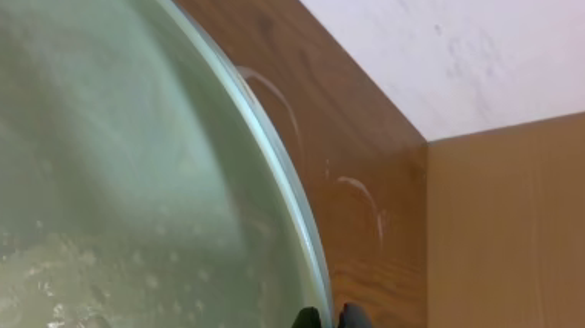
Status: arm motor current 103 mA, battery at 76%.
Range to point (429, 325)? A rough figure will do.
Approx. 31 inches.
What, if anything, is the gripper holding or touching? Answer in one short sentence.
The gripper's dark tips appear to be at the rim of the pale green plate.
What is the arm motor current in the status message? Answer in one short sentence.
The arm motor current is 103 mA.
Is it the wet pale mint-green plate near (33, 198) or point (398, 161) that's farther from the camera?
Point (398, 161).
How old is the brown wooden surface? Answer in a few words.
Can't tell from the photo.
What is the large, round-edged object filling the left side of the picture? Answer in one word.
Plate
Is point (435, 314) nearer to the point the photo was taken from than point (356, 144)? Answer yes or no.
No.
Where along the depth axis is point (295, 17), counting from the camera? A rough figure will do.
Approx. 24 inches.
